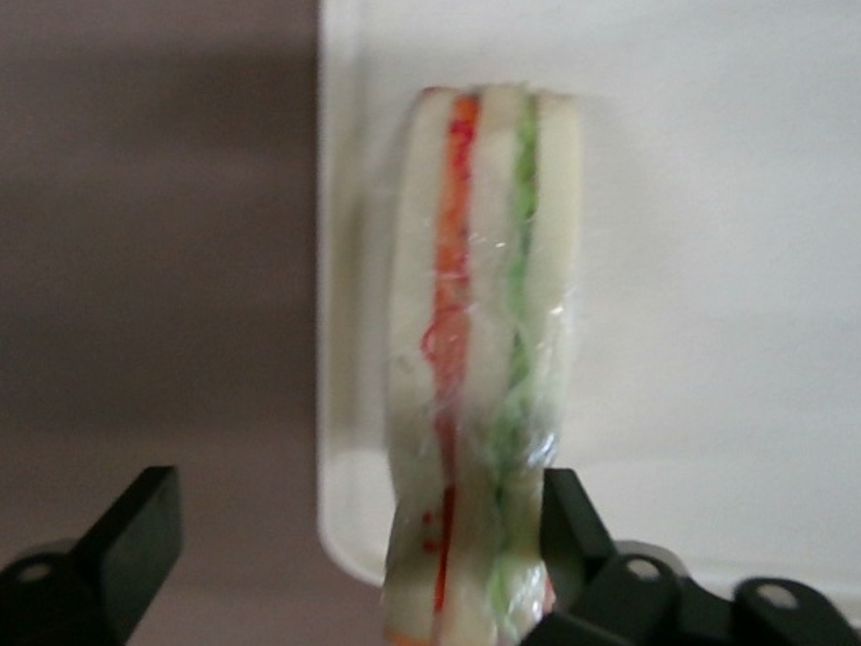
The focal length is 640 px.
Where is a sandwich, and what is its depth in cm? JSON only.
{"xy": [483, 347], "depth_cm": 14.9}
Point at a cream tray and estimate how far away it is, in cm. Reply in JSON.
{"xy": [738, 199], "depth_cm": 21.5}
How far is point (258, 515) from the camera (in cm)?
27.9
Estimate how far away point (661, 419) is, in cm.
24.8
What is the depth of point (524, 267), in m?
0.150
